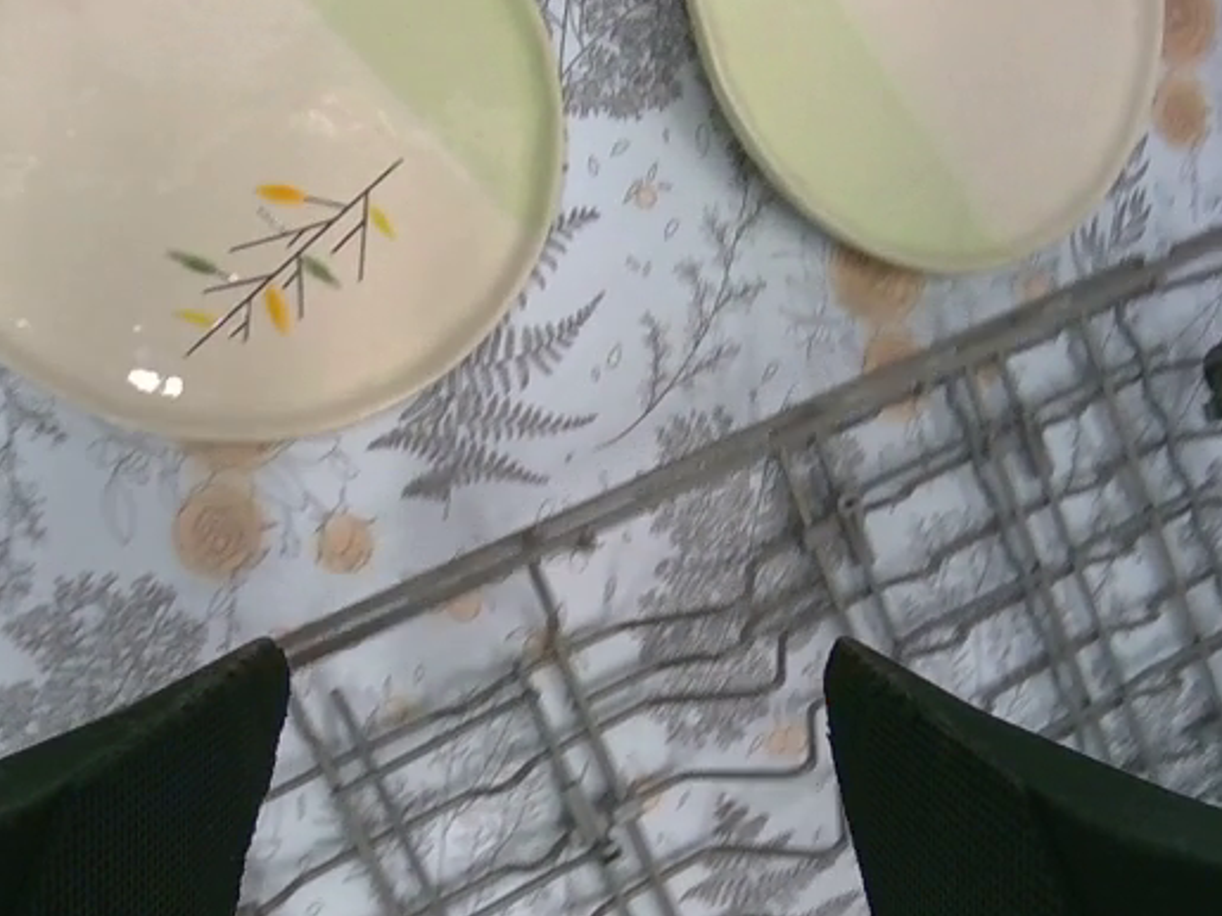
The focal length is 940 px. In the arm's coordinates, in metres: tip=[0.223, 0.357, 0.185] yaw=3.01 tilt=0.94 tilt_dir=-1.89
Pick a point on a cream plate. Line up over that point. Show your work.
Cream plate: pixel (231, 195)
Where the gripper would land: (438, 618)
Gap right in the image ≈ -0.067 m
Gap up in the image ≈ 0.133 m
Image right, in the arm's axes = (cos(yaw), sin(yaw)) = (cos(3.01), sin(3.01)) = (-0.991, 0.131)
Image up, in the arm's axes = (-sin(yaw), cos(yaw)) = (-0.131, -0.991)
Move = gap right × image right + gap up × image up = -0.067 × (-0.991, 0.131) + 0.133 × (-0.131, -0.991) = (0.049, -0.141) m
Target = tip + move = (0.223, 0.357) + (0.049, -0.141) = (0.272, 0.216) m
Length of the move = √(0.049² + (-0.141)²) = 0.149 m
Lined up before the move (within 0.02 m)? 0.149 ≥ 0.02, so no
